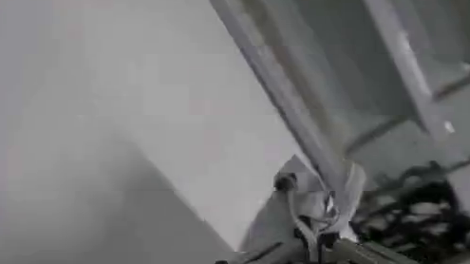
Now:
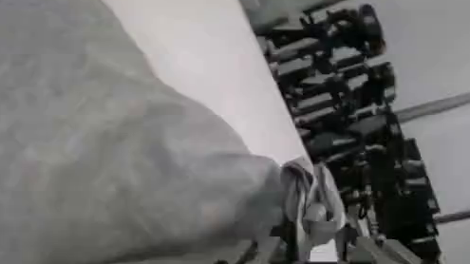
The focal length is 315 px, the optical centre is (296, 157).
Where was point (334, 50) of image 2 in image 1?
[412, 206]
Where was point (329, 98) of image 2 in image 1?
[414, 244]
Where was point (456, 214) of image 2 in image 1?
out of view
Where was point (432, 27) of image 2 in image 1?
out of view
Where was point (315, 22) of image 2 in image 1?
[390, 181]
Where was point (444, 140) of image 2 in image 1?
out of view
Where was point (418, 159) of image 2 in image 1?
out of view
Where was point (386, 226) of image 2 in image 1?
out of view
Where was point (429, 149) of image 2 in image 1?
out of view
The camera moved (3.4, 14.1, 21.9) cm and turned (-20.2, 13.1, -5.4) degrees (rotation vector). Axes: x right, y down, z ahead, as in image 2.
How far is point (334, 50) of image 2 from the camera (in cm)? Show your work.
Match in image 1: (412, 206)
Lens distortion: small
With the camera's turn undone = (412, 206) rotated by (20.2, -13.1, 5.4) degrees = (335, 101)
Disparity in y = 101 − 50 = 51 px
Pixels from centre = 101 − 157 = -56 px
Depth = (focal length × move down − pixels from centre × move ahead) ÷ disparity = (315 × 14.1 − (-56) × 21.9) ÷ 51 = (4441.5 − (-1226.4)) ÷ 51 = 5667.9 ÷ 51 = 111.1 cm
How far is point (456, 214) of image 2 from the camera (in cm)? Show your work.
Match in image 1: out of view, so can't triangulate
Depth ≈ 265.3 cm
